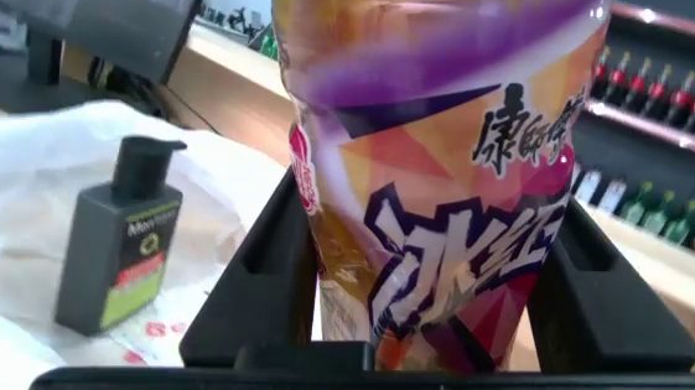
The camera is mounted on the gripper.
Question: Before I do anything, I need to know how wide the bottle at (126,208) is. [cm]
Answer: Roughly 6.5 cm

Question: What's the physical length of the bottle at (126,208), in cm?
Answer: Roughly 14.0 cm

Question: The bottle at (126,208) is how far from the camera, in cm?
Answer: Roughly 25.9 cm

